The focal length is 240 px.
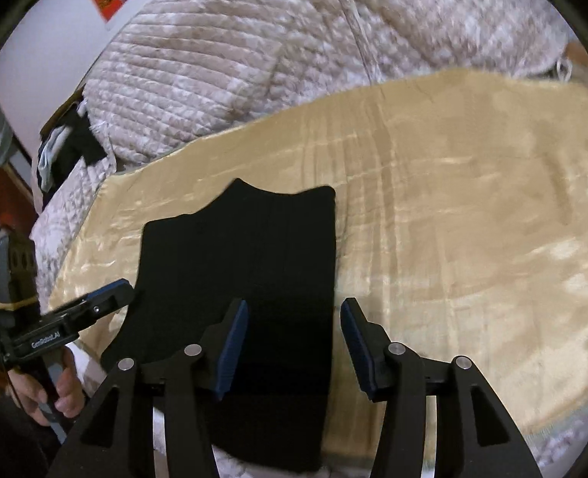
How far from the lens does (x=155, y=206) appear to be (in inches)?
14.08

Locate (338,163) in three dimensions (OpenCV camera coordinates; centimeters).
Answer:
(4.6, -7.8, 23.2)

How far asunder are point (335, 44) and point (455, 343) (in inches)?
19.40

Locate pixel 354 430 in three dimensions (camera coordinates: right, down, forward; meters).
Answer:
(0.031, 0.096, 0.087)

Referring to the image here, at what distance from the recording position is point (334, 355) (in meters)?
0.119

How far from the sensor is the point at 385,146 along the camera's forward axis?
0.697 feet

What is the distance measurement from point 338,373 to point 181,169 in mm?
448

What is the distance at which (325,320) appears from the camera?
0.439 feet

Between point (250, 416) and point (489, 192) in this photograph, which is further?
point (489, 192)

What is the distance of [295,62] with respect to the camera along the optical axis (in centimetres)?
37.3

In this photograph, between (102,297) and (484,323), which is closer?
(484,323)

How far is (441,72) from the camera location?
0.860ft

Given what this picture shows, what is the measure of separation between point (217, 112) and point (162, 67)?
222 mm

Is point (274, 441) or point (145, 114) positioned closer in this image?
point (274, 441)

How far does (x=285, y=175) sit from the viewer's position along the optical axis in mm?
256

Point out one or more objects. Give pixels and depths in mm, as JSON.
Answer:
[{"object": "tan velvety blanket", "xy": [466, 237], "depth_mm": 122}]

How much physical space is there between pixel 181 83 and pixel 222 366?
61.3cm

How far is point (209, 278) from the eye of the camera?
0.181 m
